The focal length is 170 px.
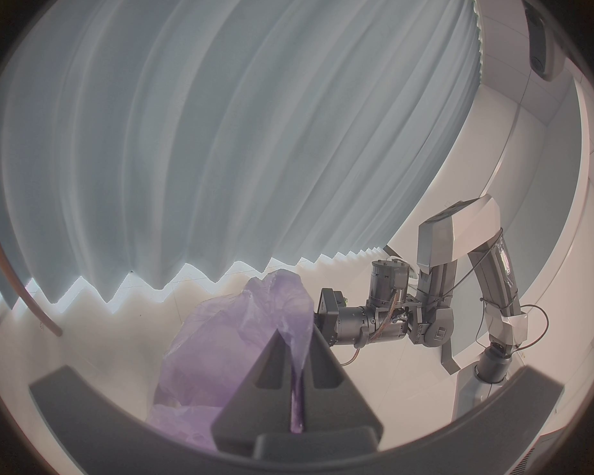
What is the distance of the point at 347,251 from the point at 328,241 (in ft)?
1.508

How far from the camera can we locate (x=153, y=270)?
0.379m

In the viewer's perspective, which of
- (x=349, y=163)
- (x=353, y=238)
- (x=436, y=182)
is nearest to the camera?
(x=349, y=163)

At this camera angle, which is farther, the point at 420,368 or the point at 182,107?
the point at 420,368

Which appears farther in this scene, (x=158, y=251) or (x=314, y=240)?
(x=314, y=240)

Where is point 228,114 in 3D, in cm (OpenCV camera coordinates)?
(-16.5, -29.8, 33.1)

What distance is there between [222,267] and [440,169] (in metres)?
2.365

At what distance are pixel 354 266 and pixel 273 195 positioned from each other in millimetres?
977

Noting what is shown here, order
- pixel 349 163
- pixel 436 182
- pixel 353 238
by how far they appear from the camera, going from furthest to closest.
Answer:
pixel 436 182
pixel 353 238
pixel 349 163

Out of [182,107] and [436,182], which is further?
[436,182]

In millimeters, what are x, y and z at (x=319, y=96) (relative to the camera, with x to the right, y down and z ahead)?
(68, -410, 395)

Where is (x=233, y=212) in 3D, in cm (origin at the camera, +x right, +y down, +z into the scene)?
(-17.5, -7.0, 44.2)

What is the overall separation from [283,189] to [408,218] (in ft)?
6.408

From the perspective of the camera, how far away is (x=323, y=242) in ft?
3.033

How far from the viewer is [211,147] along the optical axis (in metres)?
0.358

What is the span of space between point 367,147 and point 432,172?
145.4 centimetres

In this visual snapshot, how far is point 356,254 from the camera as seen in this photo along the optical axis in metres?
1.502

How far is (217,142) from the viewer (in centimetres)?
36.0

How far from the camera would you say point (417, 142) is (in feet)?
2.654

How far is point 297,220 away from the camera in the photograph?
0.703 m

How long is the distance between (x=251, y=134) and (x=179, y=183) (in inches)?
8.17

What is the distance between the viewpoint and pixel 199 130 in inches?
11.66

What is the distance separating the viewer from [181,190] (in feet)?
1.158
